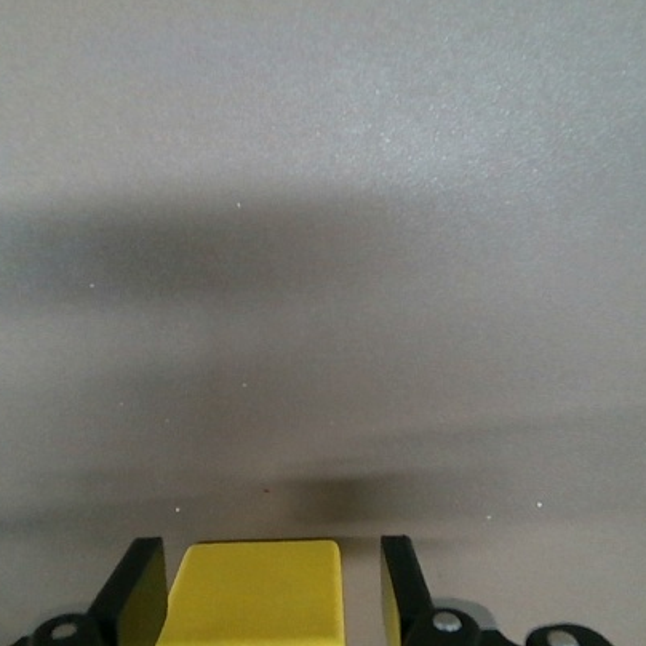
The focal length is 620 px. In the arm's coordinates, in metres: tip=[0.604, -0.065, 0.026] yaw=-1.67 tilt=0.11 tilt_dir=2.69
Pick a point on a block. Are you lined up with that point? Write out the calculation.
Block: pixel (250, 627)
Where the gripper would land: (281, 507)
Error right in the picture ≈ -0.005 m
Error up in the picture ≈ -0.012 m
Picture right, in the arm's axes = (cos(yaw), sin(yaw)) = (cos(-1.67), sin(-1.67)) = (-0.099, -0.995)
Picture up, in the arm's axes = (-sin(yaw), cos(yaw)) = (0.995, -0.099)
Move = error right × picture right + error up × picture up = -0.005 × (-0.099, -0.995) + (-0.012) × (0.995, -0.099) = (-0.011, 0.006) m
Target = tip + move = (0.604, -0.065) + (-0.011, 0.006) = (0.593, -0.059) m
Distance to move = √((-0.011)² + 0.006²) = 0.013 m
Lined up (within 0.02 m)? 0.013 < 0.02, so yes
